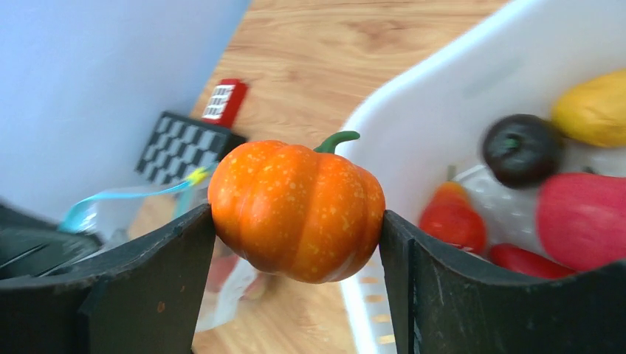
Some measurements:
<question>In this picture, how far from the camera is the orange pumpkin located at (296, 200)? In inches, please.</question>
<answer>The orange pumpkin located at (296, 200) sits about 4.4 inches away.</answer>
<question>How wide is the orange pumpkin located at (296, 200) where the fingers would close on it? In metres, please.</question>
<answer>Looks like 0.069 metres.</answer>
